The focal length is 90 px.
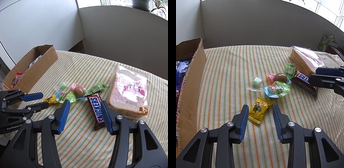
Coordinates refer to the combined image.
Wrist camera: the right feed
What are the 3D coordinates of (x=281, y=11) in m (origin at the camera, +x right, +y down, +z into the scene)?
(0.156, -0.527, 0.479)

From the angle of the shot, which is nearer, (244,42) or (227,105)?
(227,105)

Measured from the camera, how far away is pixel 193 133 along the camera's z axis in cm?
8.6

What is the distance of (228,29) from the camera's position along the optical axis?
1.752ft

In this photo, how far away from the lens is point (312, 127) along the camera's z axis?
0.430ft

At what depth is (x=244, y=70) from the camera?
194 mm

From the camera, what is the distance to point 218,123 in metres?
0.120

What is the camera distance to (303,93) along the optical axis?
178 mm

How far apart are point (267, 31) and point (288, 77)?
56.8 centimetres

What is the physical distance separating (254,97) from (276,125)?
79 mm

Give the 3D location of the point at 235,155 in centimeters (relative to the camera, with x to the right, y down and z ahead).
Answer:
(-3.5, 10.2, 9.3)

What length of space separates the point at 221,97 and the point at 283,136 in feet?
0.405

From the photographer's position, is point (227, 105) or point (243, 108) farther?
point (227, 105)

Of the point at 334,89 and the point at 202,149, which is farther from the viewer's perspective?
the point at 334,89

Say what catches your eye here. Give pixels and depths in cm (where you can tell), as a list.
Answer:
- cardboard box (189, 86): 10.2 cm
- small clear-wrapped green candy (256, 82)
- green sachet (289, 69): 20.8 cm
- yellow candy packet (260, 112): 13.5 cm
- green-blue jelly pack (277, 89): 15.2 cm
- brown ball sweet (280, 77): 17.6 cm

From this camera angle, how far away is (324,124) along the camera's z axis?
13.4 centimetres

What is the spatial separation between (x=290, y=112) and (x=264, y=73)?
3.90 inches

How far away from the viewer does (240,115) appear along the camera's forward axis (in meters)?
0.095
